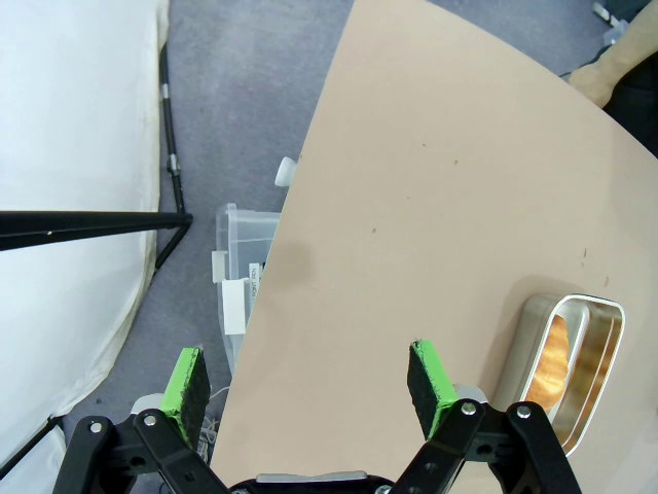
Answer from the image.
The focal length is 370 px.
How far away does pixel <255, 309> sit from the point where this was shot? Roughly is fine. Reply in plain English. Maybe 12 inches.
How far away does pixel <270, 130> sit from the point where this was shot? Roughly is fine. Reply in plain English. Maybe 44 inches.
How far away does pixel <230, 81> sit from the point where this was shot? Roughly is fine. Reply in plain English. Maybe 43 inches.
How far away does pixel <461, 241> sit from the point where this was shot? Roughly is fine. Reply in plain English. Maybe 12 inches.
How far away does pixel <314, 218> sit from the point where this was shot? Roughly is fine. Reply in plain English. Maybe 12 inches.
